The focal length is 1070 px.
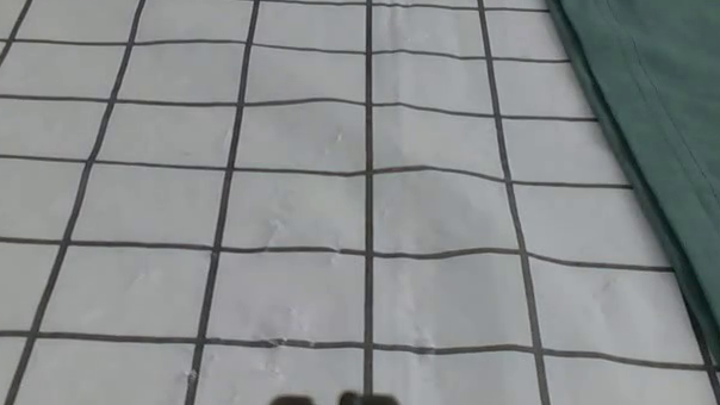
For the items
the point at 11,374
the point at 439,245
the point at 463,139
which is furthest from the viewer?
the point at 463,139

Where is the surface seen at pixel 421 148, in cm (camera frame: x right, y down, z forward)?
(2.1, -1.9, 37.8)

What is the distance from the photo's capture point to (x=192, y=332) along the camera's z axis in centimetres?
30.5

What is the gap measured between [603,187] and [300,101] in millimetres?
113

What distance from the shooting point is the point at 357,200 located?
0.353 metres

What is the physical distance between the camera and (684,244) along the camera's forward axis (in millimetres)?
342

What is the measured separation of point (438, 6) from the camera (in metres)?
0.459

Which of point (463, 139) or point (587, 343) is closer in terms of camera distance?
point (587, 343)

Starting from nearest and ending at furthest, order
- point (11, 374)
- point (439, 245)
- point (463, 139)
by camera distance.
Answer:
1. point (11, 374)
2. point (439, 245)
3. point (463, 139)

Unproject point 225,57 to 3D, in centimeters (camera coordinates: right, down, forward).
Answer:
(-5.3, -5.7, 42.0)

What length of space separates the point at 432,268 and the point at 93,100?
14.8 centimetres

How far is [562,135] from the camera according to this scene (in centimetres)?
38.8

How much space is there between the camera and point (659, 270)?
13.23 inches

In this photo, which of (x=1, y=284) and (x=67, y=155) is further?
(x=67, y=155)

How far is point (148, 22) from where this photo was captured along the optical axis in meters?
0.439

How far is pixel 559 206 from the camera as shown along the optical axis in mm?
357

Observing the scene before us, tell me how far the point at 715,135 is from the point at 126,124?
0.688 ft

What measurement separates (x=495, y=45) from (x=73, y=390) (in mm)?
228

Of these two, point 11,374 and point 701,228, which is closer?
point 11,374

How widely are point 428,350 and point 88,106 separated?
0.166 m

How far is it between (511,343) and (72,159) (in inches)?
6.42

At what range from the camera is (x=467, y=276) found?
0.328 meters

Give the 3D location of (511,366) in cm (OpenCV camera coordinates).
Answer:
(4.2, 4.6, 30.2)
